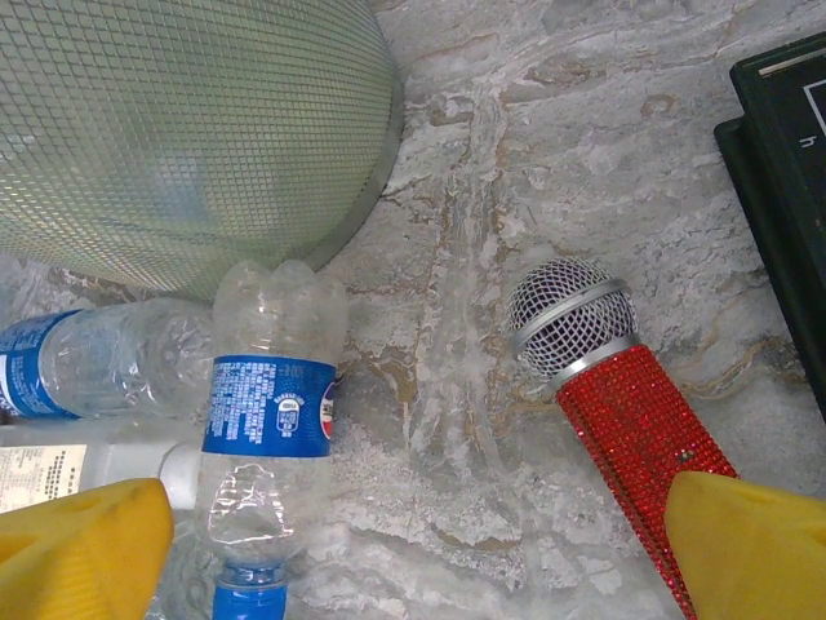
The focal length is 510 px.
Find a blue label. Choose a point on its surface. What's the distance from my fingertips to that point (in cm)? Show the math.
Where the fingertips would meet: pixel (420, 501), depth: about 9.3 cm
Blue label: pixel (267, 407), depth: about 20.8 cm
Ahead = object depth - fingertip depth = 20.8 - 9.3 = 11.5 cm
Right of the fingertips: about -6.2 cm
Down from the fingertips: about 0.5 cm
Total distance = sqrt(ahead^2 + right^2 + down^2) = sqrt(11.5^2 + (-6.2)^2 + 0.5^2) = 13.1 cm
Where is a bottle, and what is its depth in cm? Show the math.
Location: (279, 319)
Edges: (204, 435), (328, 446)
Size in pixels = sqrt((328 - 204)^2 + (446 - 435)^2) = 124 px
Physical size: about 5.2 cm
Depth = focal length * physical size / size in pixels = 510 * 5.2 / 124 = 21.4 cm
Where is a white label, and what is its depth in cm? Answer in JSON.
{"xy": [39, 474], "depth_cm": 24.4}
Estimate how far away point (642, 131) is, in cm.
23.3
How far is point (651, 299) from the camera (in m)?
0.214
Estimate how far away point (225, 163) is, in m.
0.192
